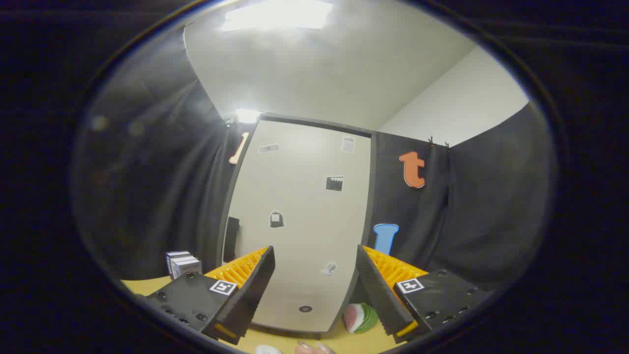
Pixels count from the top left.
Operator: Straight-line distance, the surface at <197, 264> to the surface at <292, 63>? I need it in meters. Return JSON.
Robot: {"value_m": 2.140}
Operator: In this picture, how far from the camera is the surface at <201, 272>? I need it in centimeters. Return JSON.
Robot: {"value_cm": 50.0}
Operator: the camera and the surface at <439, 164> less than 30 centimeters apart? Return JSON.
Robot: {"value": false}
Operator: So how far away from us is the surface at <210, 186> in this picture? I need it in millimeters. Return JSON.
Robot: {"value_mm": 910}
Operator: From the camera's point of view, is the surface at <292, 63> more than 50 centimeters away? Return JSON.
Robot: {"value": true}
